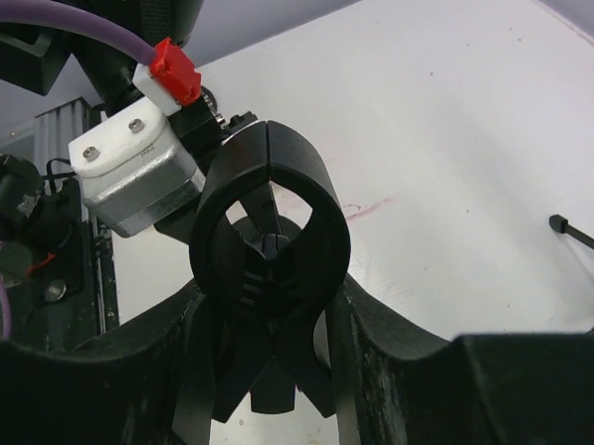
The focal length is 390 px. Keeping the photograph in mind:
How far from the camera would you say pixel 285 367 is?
0.410ft

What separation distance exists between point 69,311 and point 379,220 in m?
0.402

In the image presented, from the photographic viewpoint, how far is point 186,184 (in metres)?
0.154

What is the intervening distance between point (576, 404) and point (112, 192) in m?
0.143

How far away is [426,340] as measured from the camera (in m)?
0.075

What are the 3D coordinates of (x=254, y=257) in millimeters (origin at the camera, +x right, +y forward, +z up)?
(-15, 137, -12)

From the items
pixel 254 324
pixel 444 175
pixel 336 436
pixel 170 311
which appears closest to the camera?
pixel 336 436

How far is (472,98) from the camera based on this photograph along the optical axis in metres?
0.522

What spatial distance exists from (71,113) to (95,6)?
1.945 ft

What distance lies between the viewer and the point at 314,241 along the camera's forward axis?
0.123m

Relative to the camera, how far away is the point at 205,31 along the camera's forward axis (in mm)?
678

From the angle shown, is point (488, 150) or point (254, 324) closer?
point (254, 324)

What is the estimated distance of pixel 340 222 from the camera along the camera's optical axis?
107mm

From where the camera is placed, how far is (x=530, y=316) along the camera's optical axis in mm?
380

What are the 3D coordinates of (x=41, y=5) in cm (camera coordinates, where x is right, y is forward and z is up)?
(-7.4, 11.0, 6.3)

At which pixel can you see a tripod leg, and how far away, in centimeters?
(579, 236), 37.5 centimeters

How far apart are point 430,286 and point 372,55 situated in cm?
37.8

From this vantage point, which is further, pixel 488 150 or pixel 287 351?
pixel 488 150
